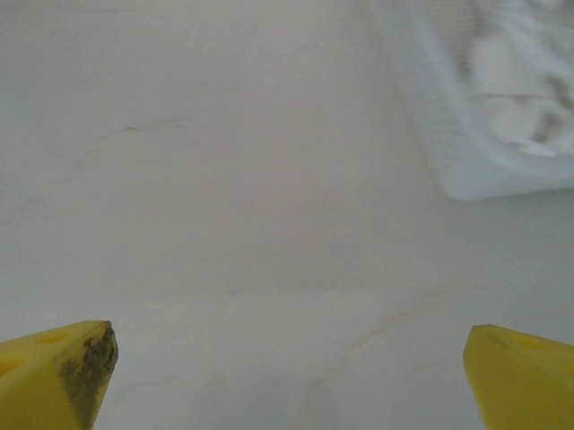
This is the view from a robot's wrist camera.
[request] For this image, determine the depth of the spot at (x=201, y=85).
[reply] 338 mm from the camera.
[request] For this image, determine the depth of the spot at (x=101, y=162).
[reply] 293 mm from the camera.
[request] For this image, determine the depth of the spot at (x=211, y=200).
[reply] 283 mm from the camera.
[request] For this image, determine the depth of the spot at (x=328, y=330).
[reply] 243 mm from the camera.
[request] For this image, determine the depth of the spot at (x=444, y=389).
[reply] 230 mm from the camera.
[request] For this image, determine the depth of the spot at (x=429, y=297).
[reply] 257 mm from the camera.
